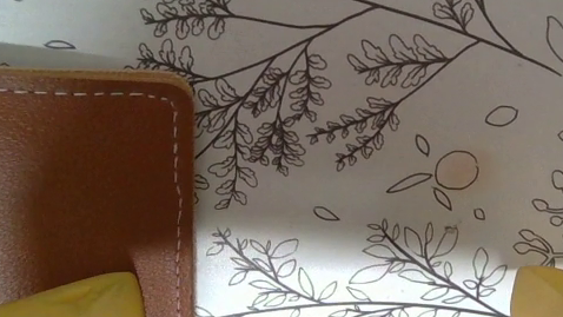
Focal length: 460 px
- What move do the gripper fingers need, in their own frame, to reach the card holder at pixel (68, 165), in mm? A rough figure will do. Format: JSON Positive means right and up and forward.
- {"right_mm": -48, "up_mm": 28, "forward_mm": 3}
